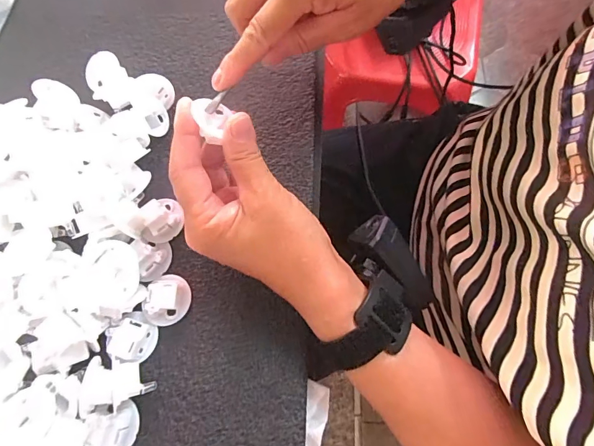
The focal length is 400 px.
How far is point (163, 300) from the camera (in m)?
0.262
